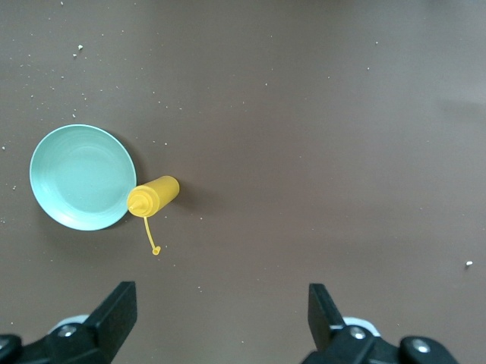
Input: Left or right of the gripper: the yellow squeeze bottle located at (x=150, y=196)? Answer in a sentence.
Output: Compared with the jaws, the yellow squeeze bottle located at (x=150, y=196) is off to the left.
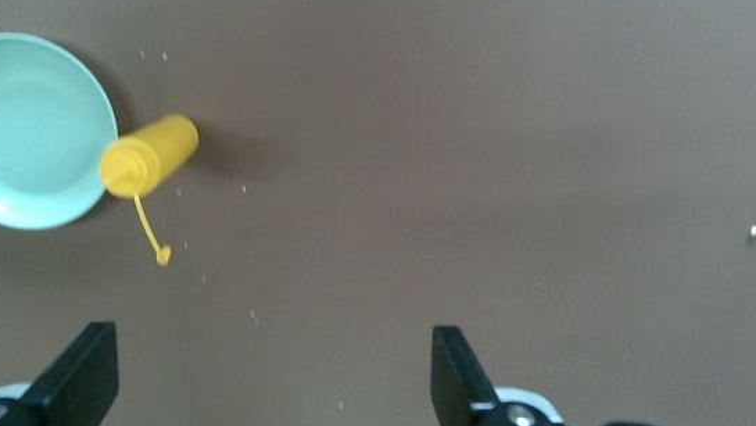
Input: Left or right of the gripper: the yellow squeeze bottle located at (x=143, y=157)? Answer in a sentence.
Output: Compared with the jaws, the yellow squeeze bottle located at (x=143, y=157) is off to the left.
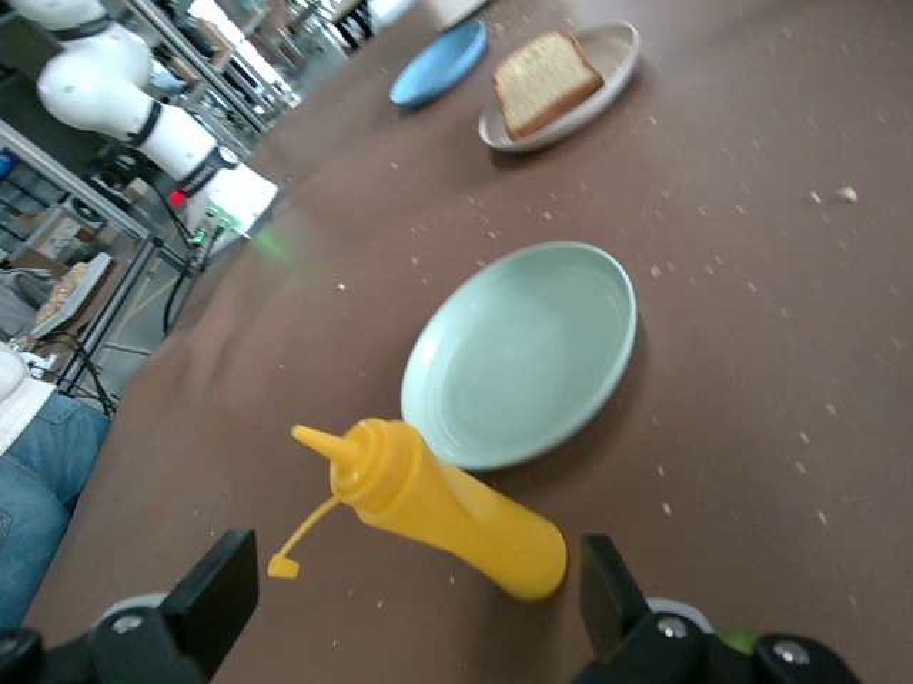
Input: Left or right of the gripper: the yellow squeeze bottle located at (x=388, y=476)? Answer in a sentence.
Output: Compared with the jaws, the yellow squeeze bottle located at (x=388, y=476) is off to the left.
